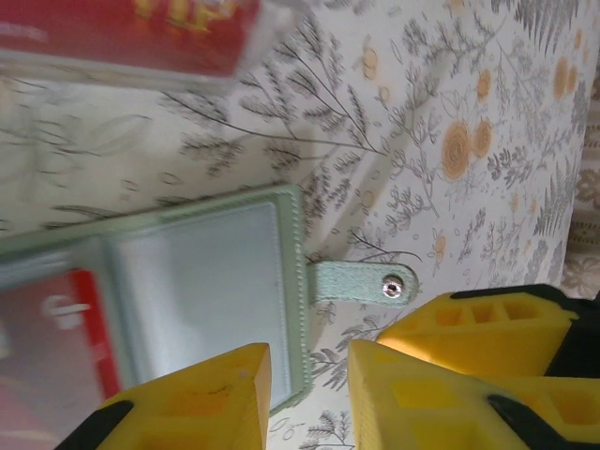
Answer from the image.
Estimate the distance from the camera to the spot at column 472, row 139.
[A] 49.7 in
[B] 10.4 in
[C] 22.7 in
Answer: B
Which of the spot at column 298, row 201 and the spot at column 53, row 308 is at the front, depth-wise?
[A] the spot at column 53, row 308
[B] the spot at column 298, row 201
Answer: A
i need the depth for the spot at column 33, row 425
[A] 0.9 in
[B] 3.9 in
[C] 0.4 in
[D] 1.8 in
Answer: B
How far is the spot at column 268, row 56 from me, looking through this camera?
[A] 5.5 in
[B] 3.4 in
Answer: A
